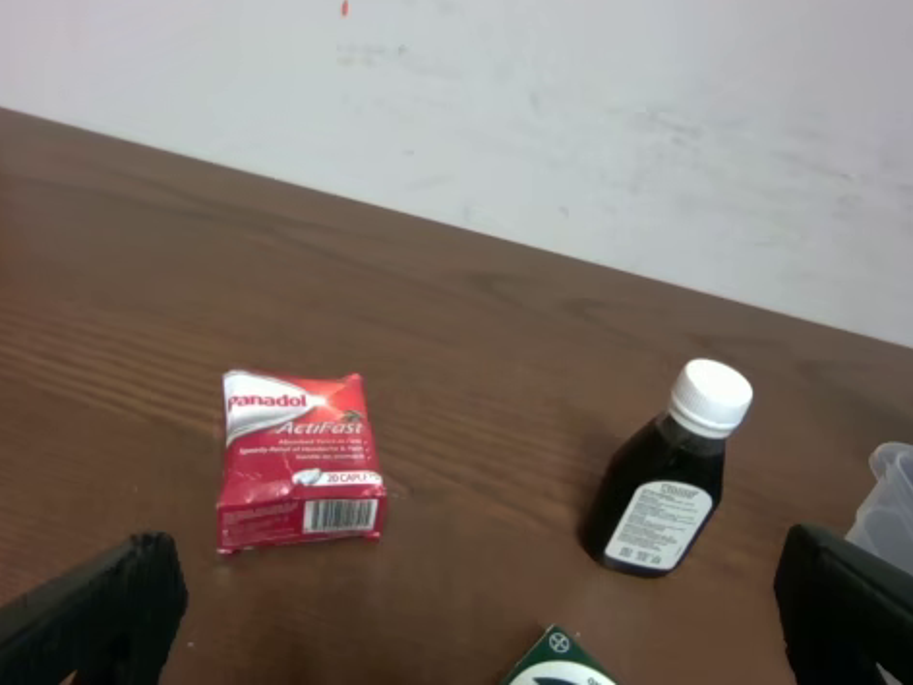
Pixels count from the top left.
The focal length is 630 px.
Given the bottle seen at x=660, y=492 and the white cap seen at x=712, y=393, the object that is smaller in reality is the white cap.
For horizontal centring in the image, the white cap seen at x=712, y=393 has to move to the left.
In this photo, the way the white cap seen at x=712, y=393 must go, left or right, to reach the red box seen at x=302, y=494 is left.
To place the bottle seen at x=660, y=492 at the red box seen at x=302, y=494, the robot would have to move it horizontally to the left in the image.
